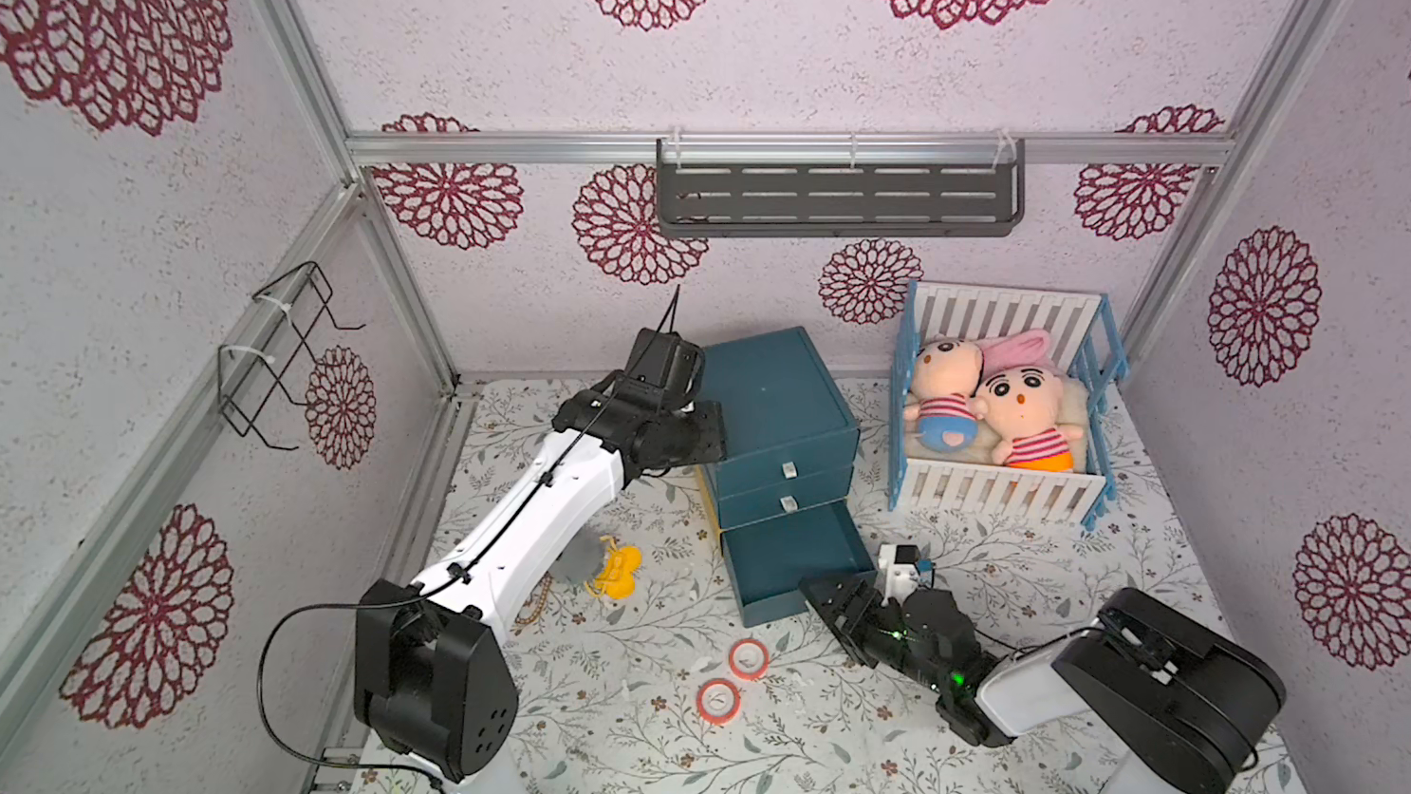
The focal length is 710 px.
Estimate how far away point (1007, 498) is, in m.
1.026
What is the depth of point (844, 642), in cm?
83.1
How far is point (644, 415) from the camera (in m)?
0.604
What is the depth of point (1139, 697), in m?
0.485
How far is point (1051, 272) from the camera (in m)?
1.141
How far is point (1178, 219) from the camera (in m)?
1.062
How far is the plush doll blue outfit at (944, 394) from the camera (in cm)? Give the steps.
Physical size ≈ 17.3 cm
Edges: (939, 451), (948, 337)
Size in pixels = √((948 − 939)² + (451 − 337)²) = 114 px
Distance from the camera = focal length × physical size ÷ size in pixels = 710 × 17.3 ÷ 114 = 107.7 cm
